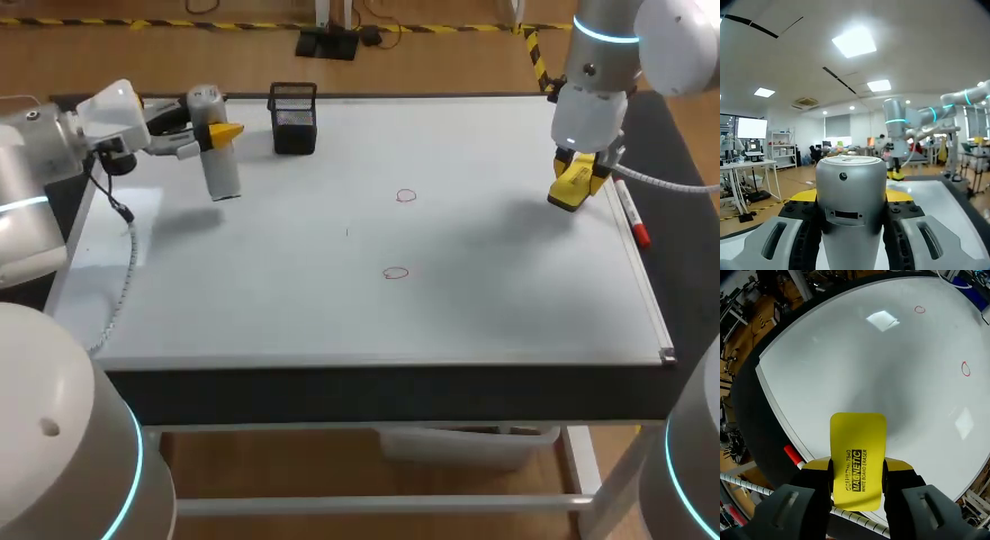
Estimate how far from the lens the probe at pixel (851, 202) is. ~7 centimeters.
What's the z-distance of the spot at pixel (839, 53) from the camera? ~186 centimeters.
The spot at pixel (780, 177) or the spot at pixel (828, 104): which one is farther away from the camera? The spot at pixel (828, 104).
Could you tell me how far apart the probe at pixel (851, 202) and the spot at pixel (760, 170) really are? ~463 centimeters.
